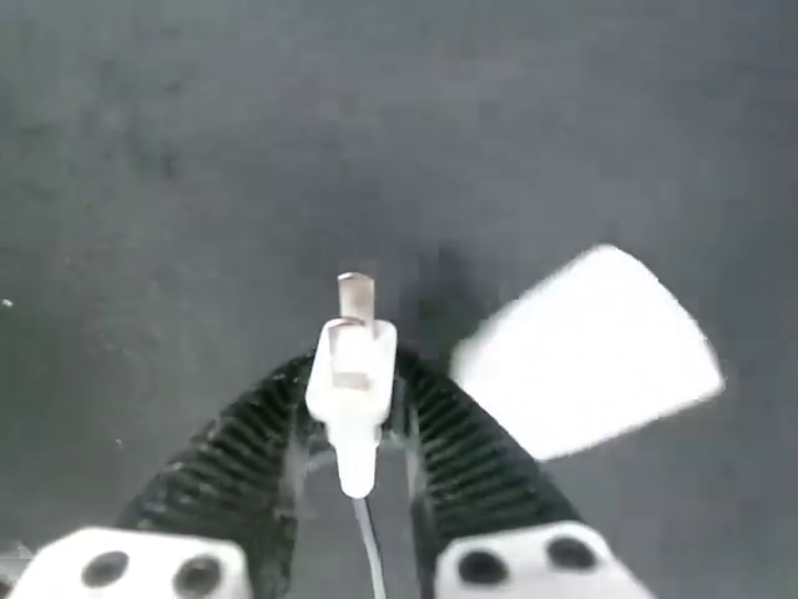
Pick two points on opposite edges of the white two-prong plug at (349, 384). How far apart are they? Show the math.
Actual span ≈ 1.7 cm
Opposite edges: (311, 376), (392, 393)
Span in pixels = sqrt((392 - 311)^2 + (393 - 376)^2) = 83 px
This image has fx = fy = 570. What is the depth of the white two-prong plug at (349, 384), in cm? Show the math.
Distance from the camera = focal length * actual span / span in pixels = 570 * 1.7 / 83 = 11.7 cm
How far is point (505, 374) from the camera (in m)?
0.15
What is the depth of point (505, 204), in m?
0.12
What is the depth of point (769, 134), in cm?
10.7
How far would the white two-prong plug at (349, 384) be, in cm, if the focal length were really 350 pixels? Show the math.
Distance from the camera = focal length * actual span / span in pixels = 350 * 1.7 / 83 = 7.2 cm
